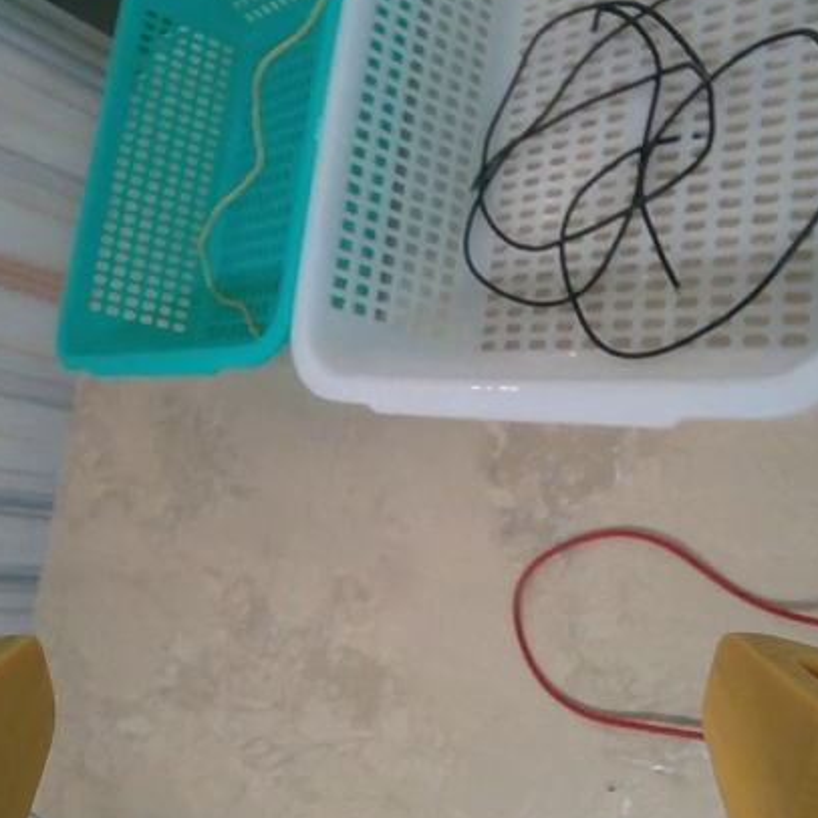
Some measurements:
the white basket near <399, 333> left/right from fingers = right 1.1 centimeters
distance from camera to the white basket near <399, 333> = 43.4 centimeters
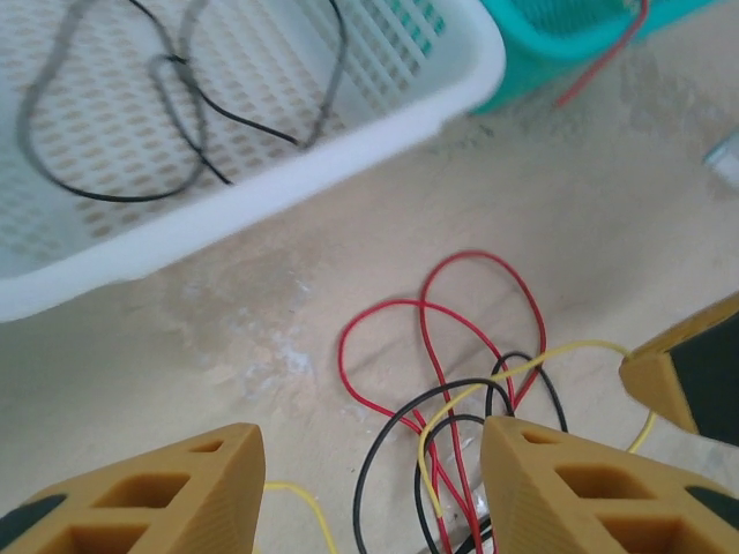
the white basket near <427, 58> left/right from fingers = right 3.2 centimeters
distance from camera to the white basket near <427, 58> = 24.7 centimeters
